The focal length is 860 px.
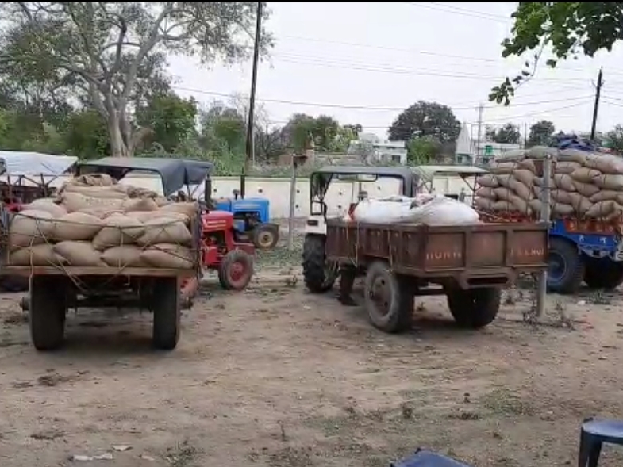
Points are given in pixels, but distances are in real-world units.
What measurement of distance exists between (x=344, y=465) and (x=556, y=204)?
846 cm

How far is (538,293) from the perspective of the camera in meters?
9.97

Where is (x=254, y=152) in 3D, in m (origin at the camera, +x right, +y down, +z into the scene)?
(-2.12, -3.01, 31.88)

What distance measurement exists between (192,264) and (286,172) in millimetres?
20840

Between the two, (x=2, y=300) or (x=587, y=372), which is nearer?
(x=587, y=372)

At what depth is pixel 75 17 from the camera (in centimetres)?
1334

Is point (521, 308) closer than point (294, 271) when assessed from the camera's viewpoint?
Yes

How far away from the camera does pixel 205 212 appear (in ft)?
40.4

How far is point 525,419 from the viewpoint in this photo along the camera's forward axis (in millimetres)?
6001

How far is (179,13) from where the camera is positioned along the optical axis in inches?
1117

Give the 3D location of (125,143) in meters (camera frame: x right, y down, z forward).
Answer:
(-7.21, -3.48, 33.23)

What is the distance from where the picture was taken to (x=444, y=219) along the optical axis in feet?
29.1

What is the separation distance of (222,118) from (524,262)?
101 feet

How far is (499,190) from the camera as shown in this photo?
13.4 metres

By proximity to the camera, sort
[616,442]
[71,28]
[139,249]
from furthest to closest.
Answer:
[71,28] > [139,249] > [616,442]

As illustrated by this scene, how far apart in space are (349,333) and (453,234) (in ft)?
5.12

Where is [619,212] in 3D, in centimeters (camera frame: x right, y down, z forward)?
(428, -29, 1197)

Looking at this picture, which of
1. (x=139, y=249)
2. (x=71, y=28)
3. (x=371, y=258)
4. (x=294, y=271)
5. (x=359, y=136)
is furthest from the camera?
(x=359, y=136)

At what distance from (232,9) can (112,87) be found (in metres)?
7.65

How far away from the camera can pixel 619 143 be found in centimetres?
4041

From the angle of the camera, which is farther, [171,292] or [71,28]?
[71,28]

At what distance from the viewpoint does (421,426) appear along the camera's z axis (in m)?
5.82

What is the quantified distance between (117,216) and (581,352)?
463 centimetres
